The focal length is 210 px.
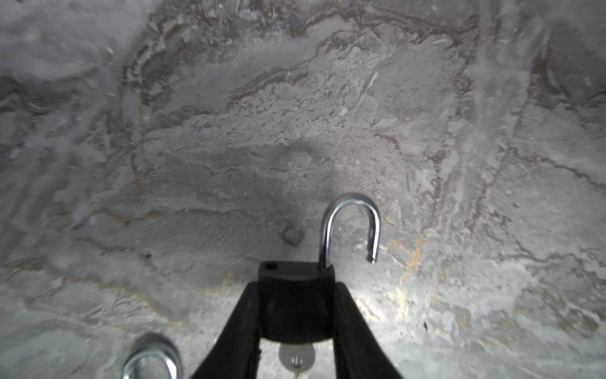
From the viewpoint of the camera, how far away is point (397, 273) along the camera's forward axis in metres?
0.129

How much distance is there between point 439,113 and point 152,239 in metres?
0.191

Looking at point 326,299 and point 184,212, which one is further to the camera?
point 184,212

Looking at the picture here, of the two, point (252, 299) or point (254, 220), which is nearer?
point (252, 299)

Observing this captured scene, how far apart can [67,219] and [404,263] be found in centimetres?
21.0

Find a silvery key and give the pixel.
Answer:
[297,356]

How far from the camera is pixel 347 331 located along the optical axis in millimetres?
73

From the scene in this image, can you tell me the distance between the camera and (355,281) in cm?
12.9

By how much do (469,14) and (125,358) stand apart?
290 millimetres

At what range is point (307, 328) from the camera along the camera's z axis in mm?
82

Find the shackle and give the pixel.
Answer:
(352, 199)

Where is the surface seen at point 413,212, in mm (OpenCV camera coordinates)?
(71, 20, 129)

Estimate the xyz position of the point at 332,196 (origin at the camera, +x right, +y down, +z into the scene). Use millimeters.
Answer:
(21, 11, 130)

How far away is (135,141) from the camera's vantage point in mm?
132

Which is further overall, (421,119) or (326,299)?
(421,119)

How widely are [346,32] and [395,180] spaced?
0.090 m

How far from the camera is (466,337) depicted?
127mm

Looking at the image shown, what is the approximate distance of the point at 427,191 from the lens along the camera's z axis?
12.9 cm

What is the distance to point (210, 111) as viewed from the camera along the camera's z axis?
13.2cm

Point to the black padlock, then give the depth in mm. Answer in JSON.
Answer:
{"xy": [295, 304], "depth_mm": 82}
